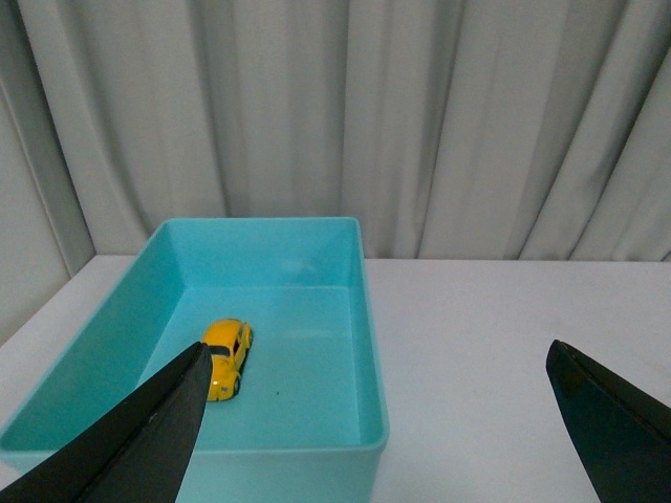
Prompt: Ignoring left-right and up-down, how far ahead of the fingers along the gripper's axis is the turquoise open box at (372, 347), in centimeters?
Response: Approximately 15.0 cm

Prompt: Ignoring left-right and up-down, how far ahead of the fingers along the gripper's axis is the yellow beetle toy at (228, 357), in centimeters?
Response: Approximately 21.4 cm

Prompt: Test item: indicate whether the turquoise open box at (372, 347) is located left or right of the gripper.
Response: Right

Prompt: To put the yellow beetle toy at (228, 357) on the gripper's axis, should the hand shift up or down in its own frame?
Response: Down

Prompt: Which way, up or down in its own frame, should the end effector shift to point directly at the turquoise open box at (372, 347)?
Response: Down

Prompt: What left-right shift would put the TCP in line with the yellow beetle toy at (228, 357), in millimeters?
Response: Left: 109 mm

